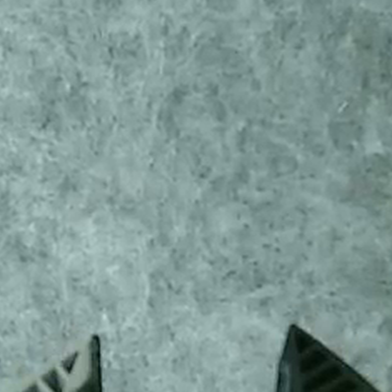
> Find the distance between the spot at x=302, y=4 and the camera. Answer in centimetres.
About 15.2 cm.
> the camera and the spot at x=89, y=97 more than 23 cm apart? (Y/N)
N.
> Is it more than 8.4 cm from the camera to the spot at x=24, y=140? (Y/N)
Y.
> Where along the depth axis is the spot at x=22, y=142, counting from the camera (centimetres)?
About 15.4 cm.
